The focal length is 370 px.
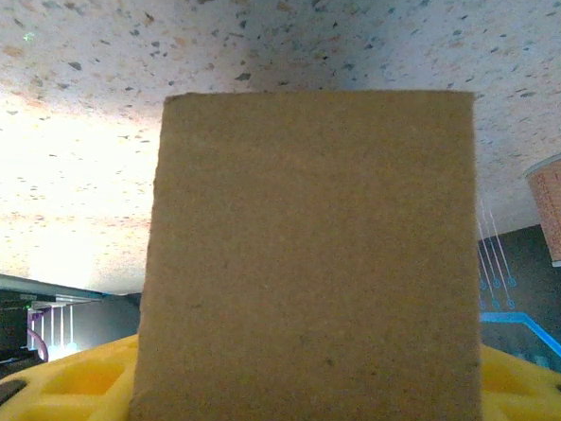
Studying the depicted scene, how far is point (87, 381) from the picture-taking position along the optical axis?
0.07 m

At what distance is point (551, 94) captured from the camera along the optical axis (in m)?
0.13

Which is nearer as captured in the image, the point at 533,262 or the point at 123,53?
the point at 123,53

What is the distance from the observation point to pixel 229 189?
0.189 ft

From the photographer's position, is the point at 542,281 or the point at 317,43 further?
the point at 542,281

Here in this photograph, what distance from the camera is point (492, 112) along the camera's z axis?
0.467ft

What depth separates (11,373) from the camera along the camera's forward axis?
433 millimetres

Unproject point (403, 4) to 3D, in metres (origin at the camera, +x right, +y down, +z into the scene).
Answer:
(0.027, -0.045, 0.080)

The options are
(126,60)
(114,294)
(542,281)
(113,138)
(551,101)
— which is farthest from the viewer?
(114,294)

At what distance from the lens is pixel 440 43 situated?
9.6cm

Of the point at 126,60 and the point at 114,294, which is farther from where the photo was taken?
the point at 114,294

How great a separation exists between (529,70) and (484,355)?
0.09m

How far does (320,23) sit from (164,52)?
0.119ft

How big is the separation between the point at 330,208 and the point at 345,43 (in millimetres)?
54

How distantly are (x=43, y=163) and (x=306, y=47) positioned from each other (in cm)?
10.1

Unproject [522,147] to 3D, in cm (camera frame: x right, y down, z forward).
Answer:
(12.6, -3.3, 19.0)

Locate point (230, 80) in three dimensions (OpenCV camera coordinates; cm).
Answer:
(-1.3, -3.5, 9.8)

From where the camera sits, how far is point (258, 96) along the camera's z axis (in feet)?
0.19

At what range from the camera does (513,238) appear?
638 millimetres

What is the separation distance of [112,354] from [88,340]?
83.0cm

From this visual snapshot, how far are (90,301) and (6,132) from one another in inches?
29.64

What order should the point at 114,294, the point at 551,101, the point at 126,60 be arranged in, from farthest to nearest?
the point at 114,294, the point at 551,101, the point at 126,60

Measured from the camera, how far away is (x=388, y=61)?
100 millimetres
